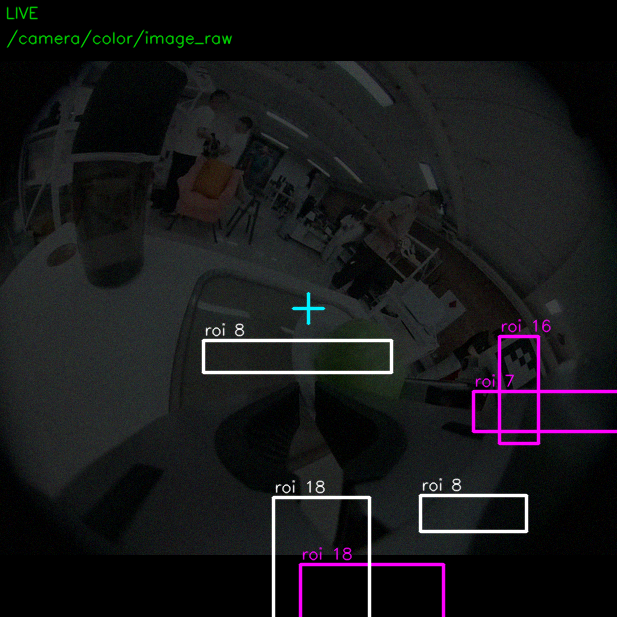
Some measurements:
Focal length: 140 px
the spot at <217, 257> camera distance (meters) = 0.231
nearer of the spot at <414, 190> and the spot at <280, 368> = spot at <280, 368>
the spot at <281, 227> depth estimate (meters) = 2.915
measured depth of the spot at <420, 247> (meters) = 2.643
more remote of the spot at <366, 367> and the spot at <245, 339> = spot at <245, 339>
